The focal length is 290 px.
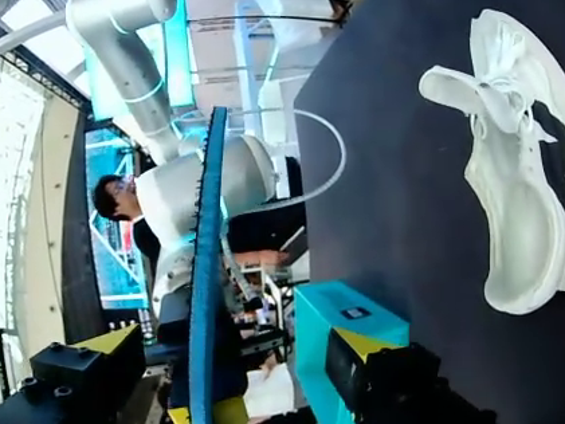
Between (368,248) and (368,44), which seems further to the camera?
(368,248)

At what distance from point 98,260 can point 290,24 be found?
608.5cm

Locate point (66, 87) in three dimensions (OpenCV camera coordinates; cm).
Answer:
(-422.4, -263.5, 410.7)

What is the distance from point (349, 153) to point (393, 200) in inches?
8.25

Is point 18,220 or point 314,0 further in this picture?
point 18,220

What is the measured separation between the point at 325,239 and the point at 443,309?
55.0cm

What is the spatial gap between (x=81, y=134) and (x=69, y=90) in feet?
4.264

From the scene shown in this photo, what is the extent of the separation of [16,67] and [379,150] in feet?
18.888

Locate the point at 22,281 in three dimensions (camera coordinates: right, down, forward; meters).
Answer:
(-4.538, 1.209, 3.327)

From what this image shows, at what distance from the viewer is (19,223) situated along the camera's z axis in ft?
11.154

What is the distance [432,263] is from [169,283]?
0.389 m

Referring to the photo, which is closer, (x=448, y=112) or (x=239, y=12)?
(x=448, y=112)

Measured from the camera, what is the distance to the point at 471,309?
31.6 cm

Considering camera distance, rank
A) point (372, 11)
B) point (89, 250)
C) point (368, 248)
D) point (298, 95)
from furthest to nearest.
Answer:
point (89, 250)
point (298, 95)
point (368, 248)
point (372, 11)

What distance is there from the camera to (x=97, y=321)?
5471 mm

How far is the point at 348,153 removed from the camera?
0.689 m

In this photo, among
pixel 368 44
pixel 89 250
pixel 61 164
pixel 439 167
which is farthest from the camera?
pixel 89 250

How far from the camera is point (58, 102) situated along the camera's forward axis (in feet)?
14.116

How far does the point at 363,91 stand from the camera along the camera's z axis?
1.854ft

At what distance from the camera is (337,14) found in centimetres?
174.0

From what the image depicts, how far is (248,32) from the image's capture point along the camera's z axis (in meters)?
2.349

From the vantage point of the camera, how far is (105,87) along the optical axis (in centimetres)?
131.8

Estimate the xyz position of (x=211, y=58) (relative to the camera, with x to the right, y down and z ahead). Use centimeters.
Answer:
(-98.0, -233.1, 373.4)
